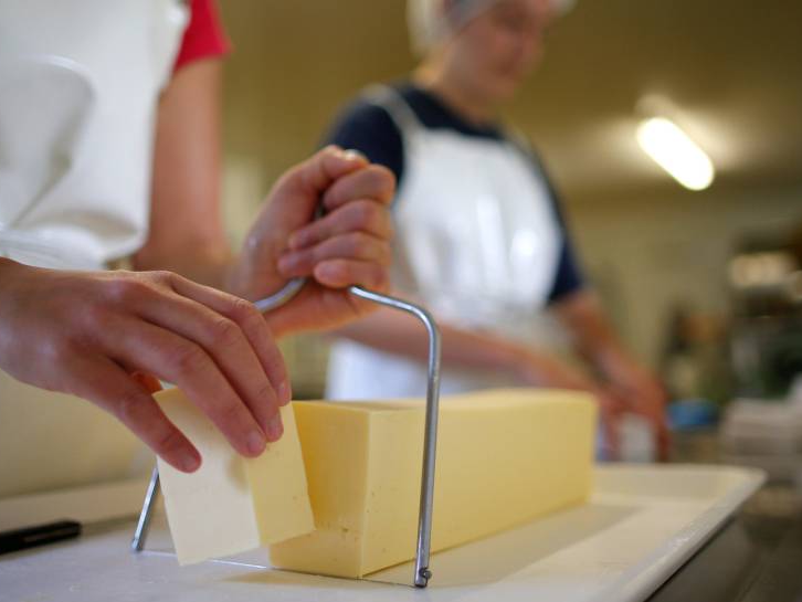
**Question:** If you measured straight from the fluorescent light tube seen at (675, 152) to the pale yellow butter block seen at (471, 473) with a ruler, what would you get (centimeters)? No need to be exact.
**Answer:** About 406 centimeters.

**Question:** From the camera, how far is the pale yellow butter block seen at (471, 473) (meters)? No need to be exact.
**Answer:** About 0.83 meters.

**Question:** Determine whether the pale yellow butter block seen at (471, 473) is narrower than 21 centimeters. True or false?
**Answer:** True.

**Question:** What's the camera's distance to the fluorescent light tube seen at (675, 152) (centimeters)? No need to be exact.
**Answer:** About 454 centimeters.

